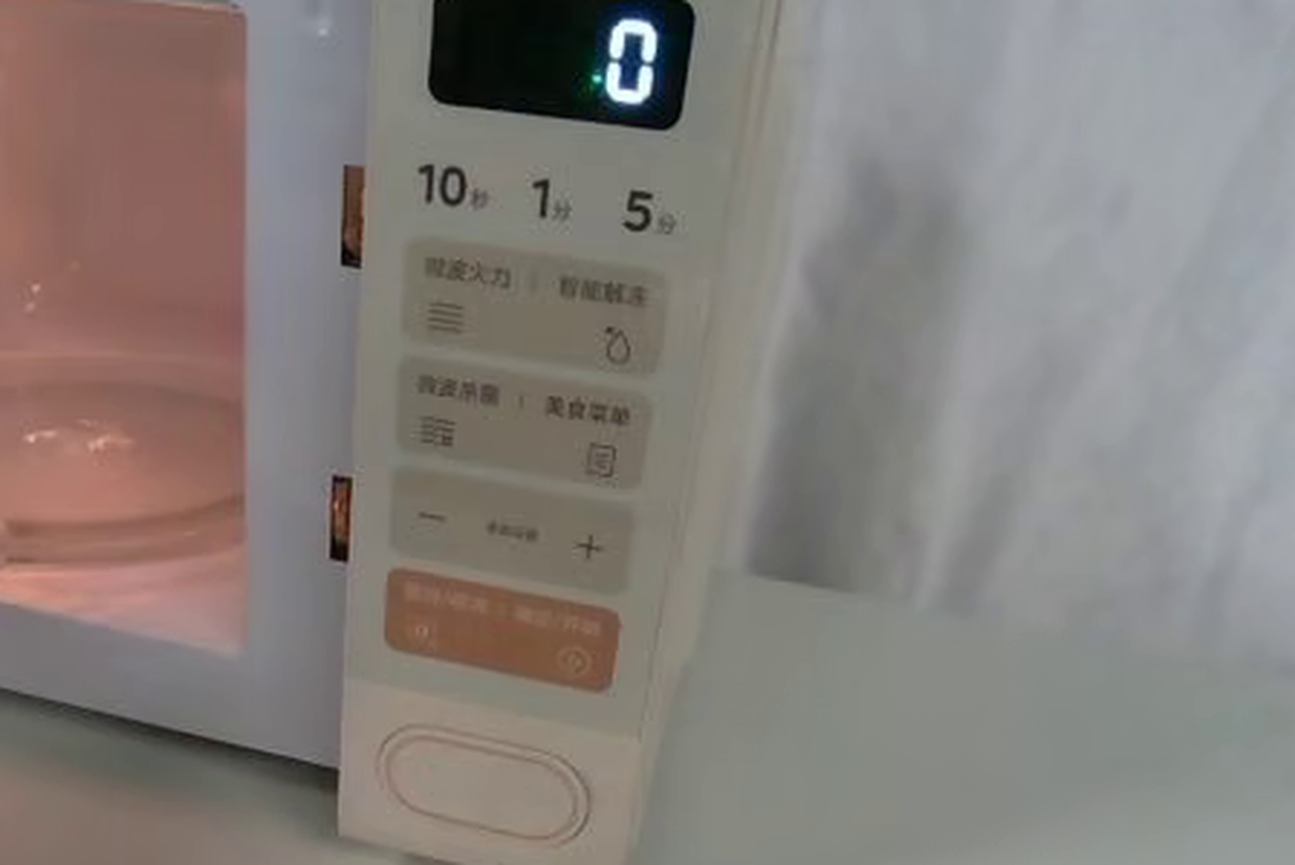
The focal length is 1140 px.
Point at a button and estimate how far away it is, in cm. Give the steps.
Location: (452, 776)
Edges: (380, 760), (589, 808)
Apparent span = sqrt((589 - 380)**2 + (808 - 760)**2) = 214 px
Real span ~ 5.8 cm
Distance from the camera = focal length * real span / apparent span = 1140 * 5.8 / 214 = 30.9 cm
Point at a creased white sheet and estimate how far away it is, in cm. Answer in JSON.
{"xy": [1108, 348], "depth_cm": 55.8}
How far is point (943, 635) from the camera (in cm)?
51.9
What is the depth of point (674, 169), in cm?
23.1
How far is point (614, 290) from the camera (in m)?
0.244
